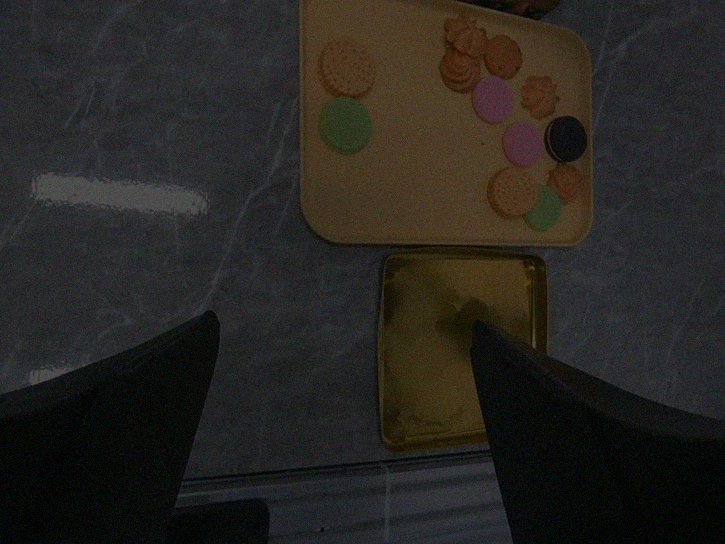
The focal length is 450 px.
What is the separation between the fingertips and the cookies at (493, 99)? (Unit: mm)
350
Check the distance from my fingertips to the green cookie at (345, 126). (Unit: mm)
256
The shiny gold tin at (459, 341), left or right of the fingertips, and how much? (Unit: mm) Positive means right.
95
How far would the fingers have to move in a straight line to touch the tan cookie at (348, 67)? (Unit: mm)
282
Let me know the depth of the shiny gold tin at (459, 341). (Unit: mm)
411
